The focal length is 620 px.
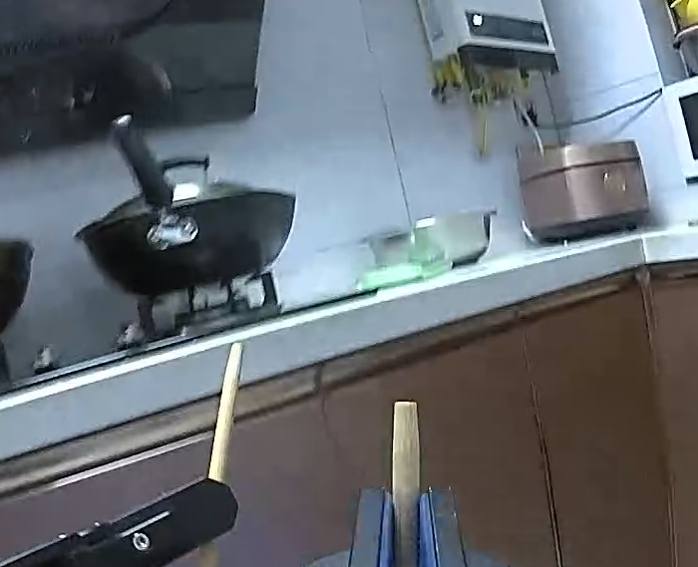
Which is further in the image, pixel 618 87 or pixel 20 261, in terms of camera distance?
pixel 618 87

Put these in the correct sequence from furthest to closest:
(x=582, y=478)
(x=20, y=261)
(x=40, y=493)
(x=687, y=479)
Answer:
(x=687, y=479), (x=582, y=478), (x=20, y=261), (x=40, y=493)

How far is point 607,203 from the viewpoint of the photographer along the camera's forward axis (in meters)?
1.249

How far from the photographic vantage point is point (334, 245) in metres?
1.294

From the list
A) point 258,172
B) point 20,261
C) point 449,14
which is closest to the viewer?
point 20,261

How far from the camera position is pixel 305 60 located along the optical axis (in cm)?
129.7

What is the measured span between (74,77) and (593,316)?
3.042 ft

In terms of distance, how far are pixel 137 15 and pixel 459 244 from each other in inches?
27.68

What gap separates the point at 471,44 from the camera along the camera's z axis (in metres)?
1.343

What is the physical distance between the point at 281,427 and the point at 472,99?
1.159 meters

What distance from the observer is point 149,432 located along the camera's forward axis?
527 mm

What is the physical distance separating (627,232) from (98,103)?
1148 millimetres

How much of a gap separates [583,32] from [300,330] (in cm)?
134.2

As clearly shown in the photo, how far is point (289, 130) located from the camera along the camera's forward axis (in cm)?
126.7

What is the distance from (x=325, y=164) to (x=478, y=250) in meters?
0.389

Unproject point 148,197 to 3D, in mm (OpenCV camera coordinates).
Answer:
(-233, -102, 681)

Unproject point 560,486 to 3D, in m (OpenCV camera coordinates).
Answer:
(0.295, 0.282, 0.785)

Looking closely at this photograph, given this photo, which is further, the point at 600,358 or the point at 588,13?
the point at 588,13

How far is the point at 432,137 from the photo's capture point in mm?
1441

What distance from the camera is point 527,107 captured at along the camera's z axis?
1.599m

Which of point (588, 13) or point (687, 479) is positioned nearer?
point (687, 479)

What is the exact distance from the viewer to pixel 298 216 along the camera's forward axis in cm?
125.9

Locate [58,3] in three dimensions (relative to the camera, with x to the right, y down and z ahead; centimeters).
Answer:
(-46.2, -45.0, 81.8)
